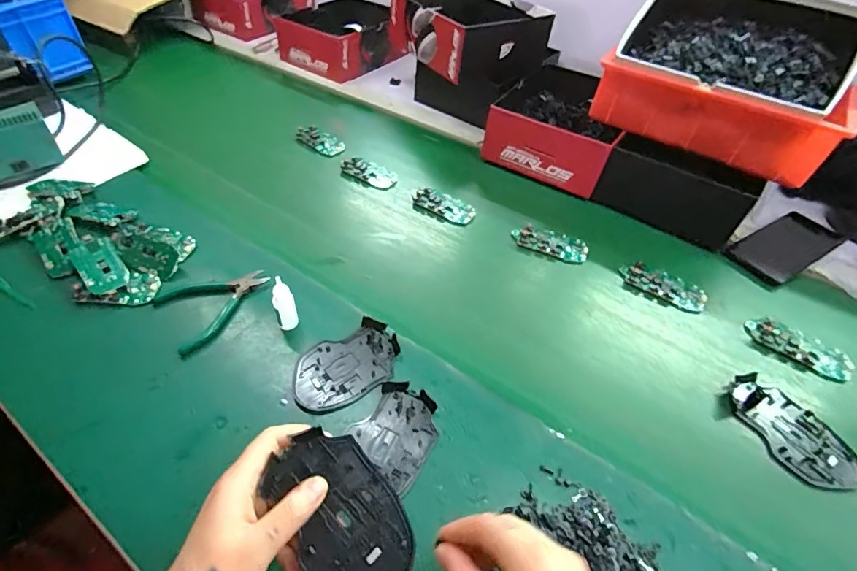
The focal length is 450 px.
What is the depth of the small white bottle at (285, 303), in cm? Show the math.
Opposite edges: (275, 277), (293, 329)
Actual size across the view ≈ 5.9 cm
Size in pixels = √((293 - 275)² + (329 - 277)²) = 55 px
Depth = focal length × actual size / size in pixels = 450 × 5.9 / 55 = 48.3 cm
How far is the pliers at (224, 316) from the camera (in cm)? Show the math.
Opposite edges: (153, 303), (270, 277)
Actual size across the view ≈ 13.7 cm
Size in pixels = √((270 - 153)² + (303 - 277)²) = 120 px
Depth = focal length × actual size / size in pixels = 450 × 13.7 / 120 = 51.4 cm
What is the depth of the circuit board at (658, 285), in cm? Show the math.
Opposite edges: (619, 268), (706, 305)
Actual size across the view ≈ 11.8 cm
Size in pixels = √((706 - 619)² + (305 - 268)²) = 95 px
Depth = focal length × actual size / size in pixels = 450 × 11.8 / 95 = 55.9 cm
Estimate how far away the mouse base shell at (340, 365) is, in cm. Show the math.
Opposite edges: (293, 397), (397, 337)
Actual size across the view ≈ 12.4 cm
Size in pixels = √((397 - 293)² + (397 - 337)²) = 120 px
Depth = focal length × actual size / size in pixels = 450 × 12.4 / 120 = 46.5 cm
